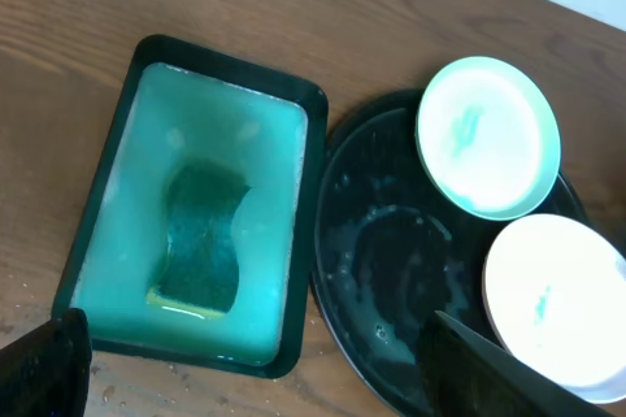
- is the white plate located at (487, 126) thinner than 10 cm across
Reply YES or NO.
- NO
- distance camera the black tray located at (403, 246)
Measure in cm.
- 42.3 cm
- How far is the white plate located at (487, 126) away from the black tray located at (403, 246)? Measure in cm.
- 18.6 cm
